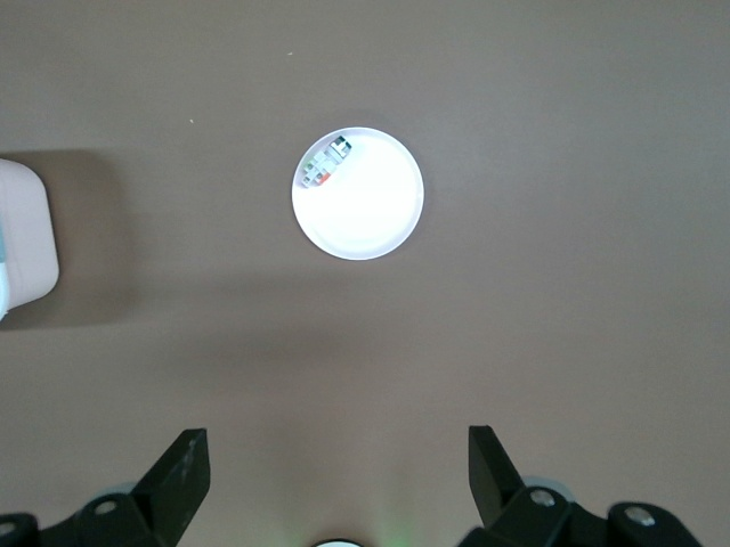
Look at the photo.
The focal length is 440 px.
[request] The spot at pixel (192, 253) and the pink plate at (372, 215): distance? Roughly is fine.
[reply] About 0.27m.
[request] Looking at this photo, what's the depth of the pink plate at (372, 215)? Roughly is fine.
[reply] About 0.64m.
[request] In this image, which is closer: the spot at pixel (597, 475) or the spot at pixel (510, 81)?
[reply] The spot at pixel (510, 81).
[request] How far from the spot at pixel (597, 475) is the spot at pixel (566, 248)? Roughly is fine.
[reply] About 0.38m.
